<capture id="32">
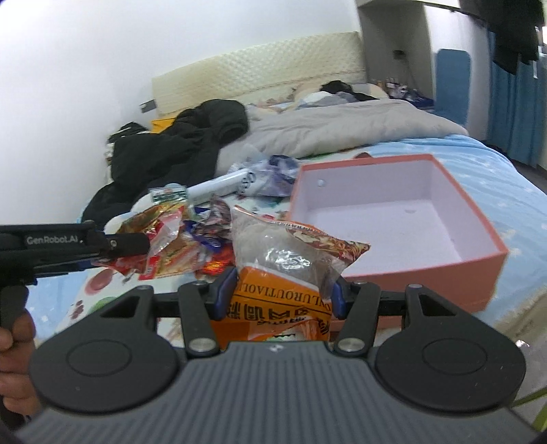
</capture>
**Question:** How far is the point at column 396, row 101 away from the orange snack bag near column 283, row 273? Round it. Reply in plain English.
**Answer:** About 4 feet.

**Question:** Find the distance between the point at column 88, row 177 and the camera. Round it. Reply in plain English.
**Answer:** Estimated at 5 feet.

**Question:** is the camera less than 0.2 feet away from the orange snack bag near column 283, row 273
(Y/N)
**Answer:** N

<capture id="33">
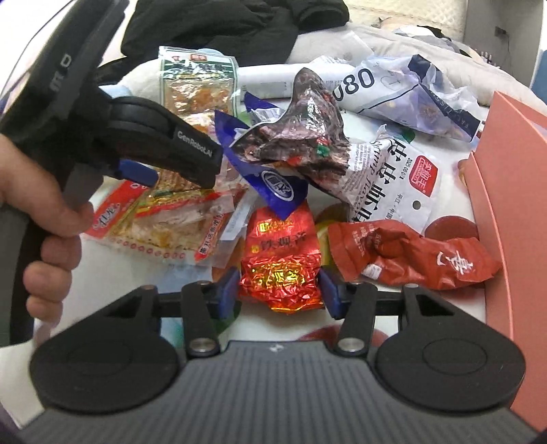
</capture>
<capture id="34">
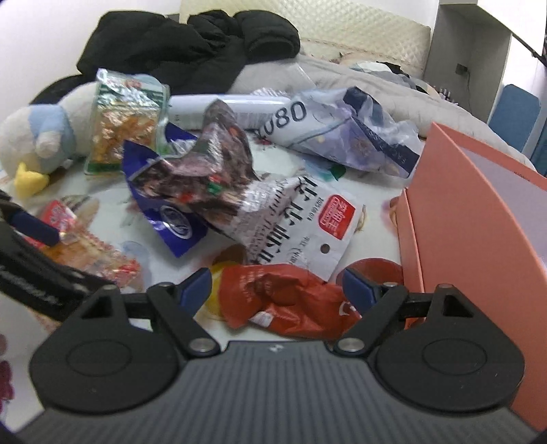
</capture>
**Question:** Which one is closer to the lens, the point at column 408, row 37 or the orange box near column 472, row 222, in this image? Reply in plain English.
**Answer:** The orange box near column 472, row 222, by the look of it.

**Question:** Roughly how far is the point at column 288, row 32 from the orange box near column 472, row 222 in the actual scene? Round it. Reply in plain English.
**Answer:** That's roughly 2 feet.

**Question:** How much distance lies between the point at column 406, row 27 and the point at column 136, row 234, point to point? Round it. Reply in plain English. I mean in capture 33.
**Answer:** Looks like 4 feet.

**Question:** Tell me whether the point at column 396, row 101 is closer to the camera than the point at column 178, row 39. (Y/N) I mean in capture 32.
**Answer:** Y

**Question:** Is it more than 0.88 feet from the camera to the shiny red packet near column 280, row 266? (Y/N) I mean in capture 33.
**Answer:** N

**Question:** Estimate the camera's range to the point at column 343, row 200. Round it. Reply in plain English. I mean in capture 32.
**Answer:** About 2 feet.

